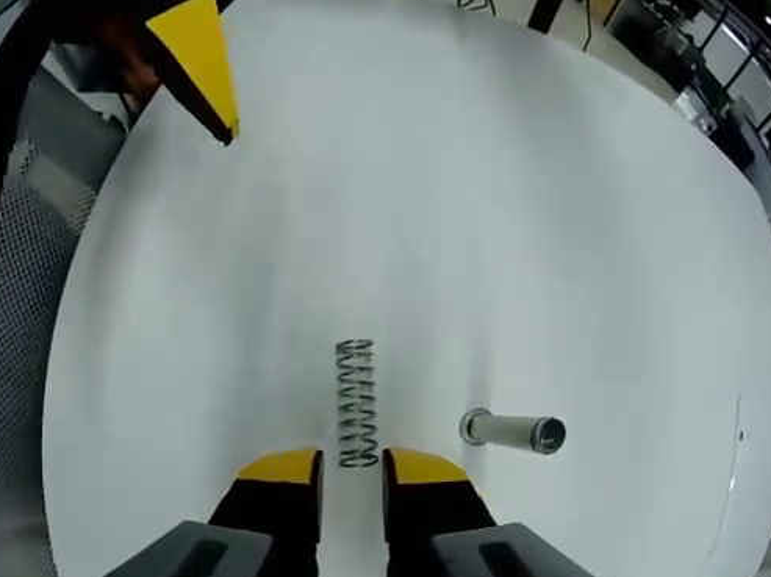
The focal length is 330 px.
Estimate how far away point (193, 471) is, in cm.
12.2
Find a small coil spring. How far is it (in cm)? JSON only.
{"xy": [357, 415], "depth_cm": 13.1}
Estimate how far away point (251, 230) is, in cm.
15.6
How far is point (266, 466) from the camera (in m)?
0.091
